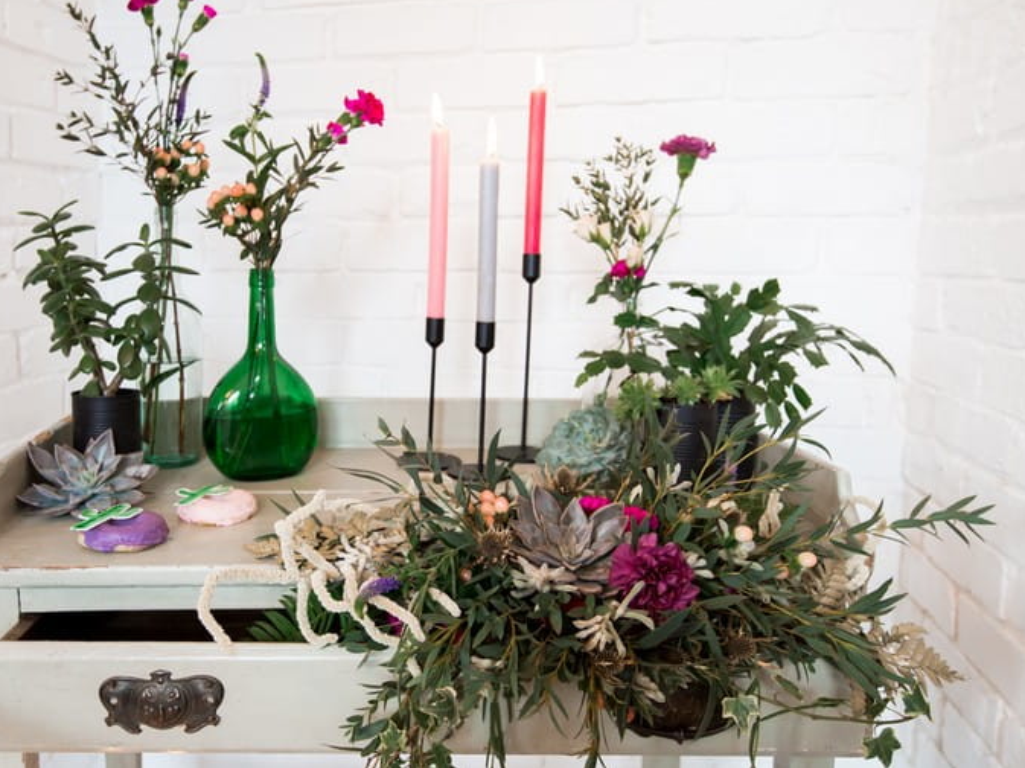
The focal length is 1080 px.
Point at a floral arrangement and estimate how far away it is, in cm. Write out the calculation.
Location: (608, 564)
Edges: (206, 595), (986, 521)
Apparent size = √((986 − 206)² + (595 − 521)²) = 784 px
Real size ≈ 66.8 cm
Depth = focal length × real size ÷ apparent size = 1080 × 66.8 ÷ 784 = 92.0 cm
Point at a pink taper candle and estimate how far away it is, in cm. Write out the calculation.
Location: (437, 212)
Edges: (437, 95), (437, 317)
Apparent size = 317 − 95 = 222 px
Real size ≈ 24.3 cm
Depth = focal length × real size ÷ apparent size = 1080 × 24.3 ÷ 222 = 118.2 cm
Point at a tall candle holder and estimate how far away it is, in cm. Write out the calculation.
Location: (523, 445)
Edges: (518, 462), (533, 253)
Apparent size = √((533 − 518)² + (462 − 253)²) = 210 px
Real size ≈ 25.4 cm
Depth = focal length × real size ÷ apparent size = 1080 × 25.4 ÷ 210 = 130.6 cm
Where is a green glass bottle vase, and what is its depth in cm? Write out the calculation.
Location: (261, 403)
Edges: (259, 479), (264, 270)
Apparent size = √((264 − 259)² + (479 − 270)²) = 209 px
Real size ≈ 24.1 cm
Depth = focal length × real size ÷ apparent size = 1080 × 24.1 ÷ 209 = 124.5 cm
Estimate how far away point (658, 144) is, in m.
1.514
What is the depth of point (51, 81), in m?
1.555
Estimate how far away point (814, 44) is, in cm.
147.4
